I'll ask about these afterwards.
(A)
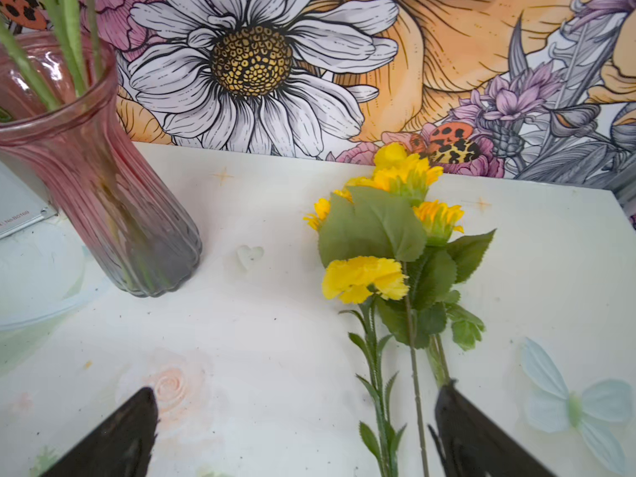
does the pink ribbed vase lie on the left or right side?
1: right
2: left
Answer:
2: left
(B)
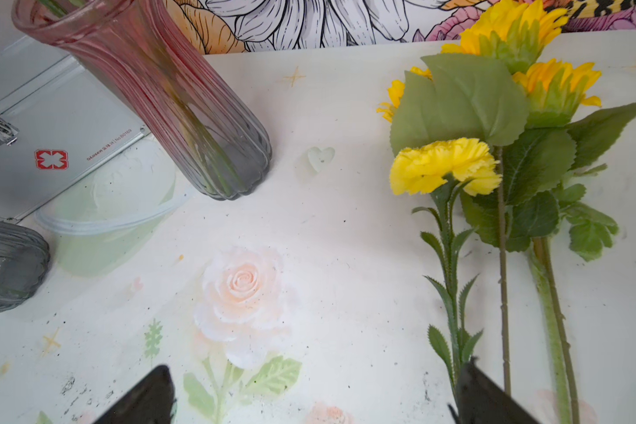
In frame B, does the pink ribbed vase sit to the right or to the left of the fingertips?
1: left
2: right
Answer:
1: left
